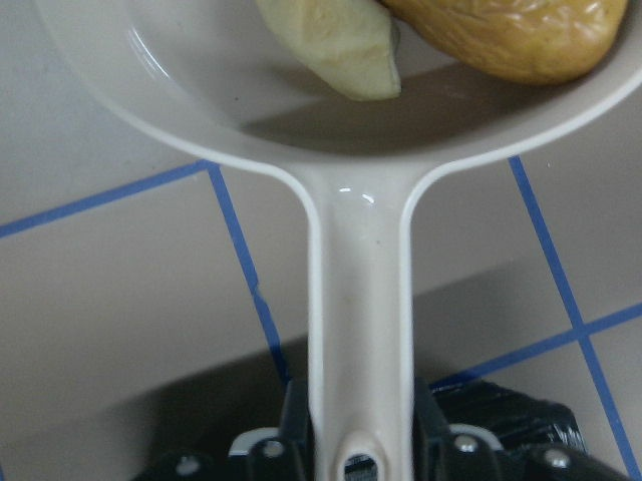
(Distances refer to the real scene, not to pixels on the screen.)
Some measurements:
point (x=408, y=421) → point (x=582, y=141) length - 36 centimetres
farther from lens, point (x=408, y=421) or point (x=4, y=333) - point (x=4, y=333)
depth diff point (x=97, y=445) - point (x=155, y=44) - 18 centimetres
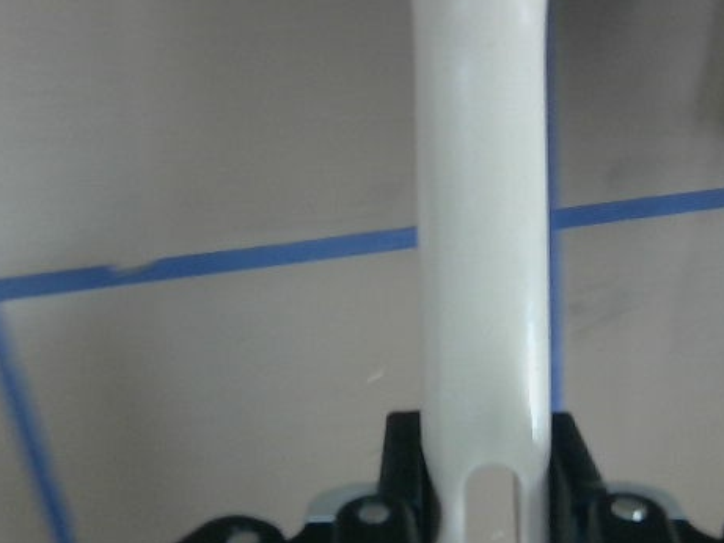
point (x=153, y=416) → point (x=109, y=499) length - 5 centimetres
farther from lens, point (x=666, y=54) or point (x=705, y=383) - point (x=705, y=383)
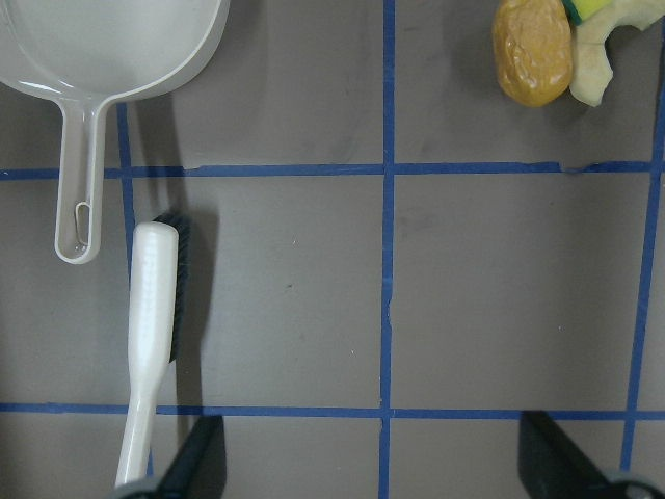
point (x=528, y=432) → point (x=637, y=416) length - 42 centimetres
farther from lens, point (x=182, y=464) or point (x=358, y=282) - point (x=358, y=282)
